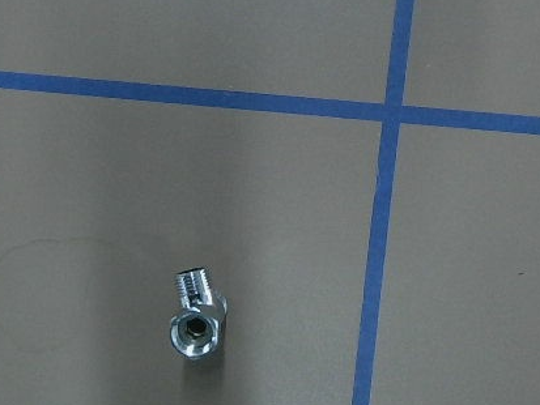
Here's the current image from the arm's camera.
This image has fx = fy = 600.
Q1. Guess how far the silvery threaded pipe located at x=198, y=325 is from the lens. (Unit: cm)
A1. Around 32.3 cm.

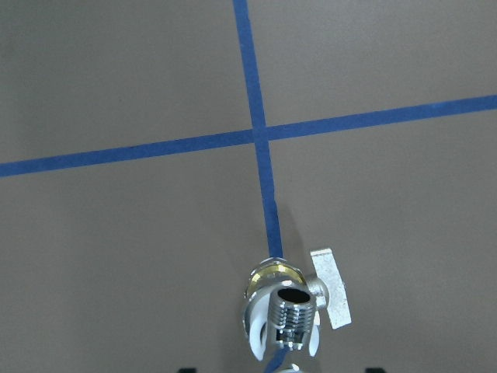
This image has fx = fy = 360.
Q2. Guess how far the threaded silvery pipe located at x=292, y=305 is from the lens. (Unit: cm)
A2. Around 17.5 cm.

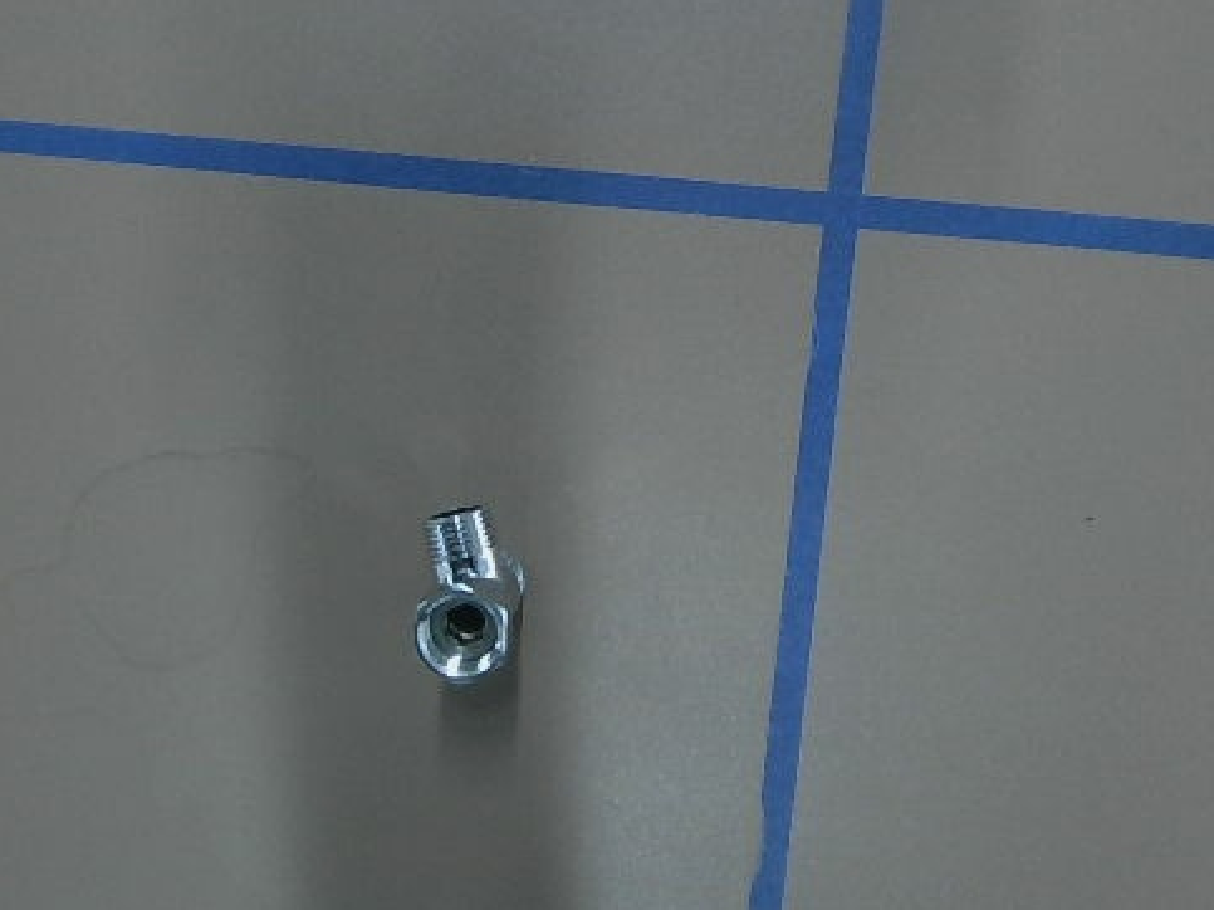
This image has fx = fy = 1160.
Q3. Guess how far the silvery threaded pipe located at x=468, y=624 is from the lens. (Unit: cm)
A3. Around 31.8 cm.

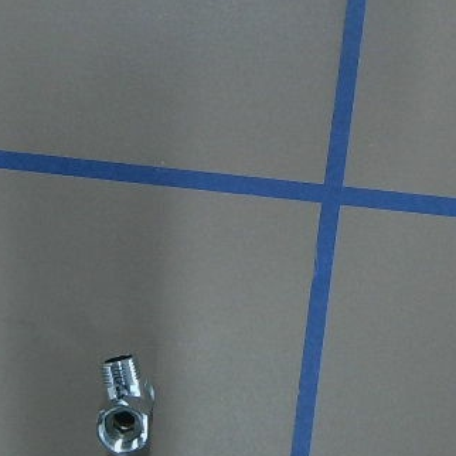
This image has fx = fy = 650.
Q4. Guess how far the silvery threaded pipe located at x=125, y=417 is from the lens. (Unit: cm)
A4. Around 32.9 cm.

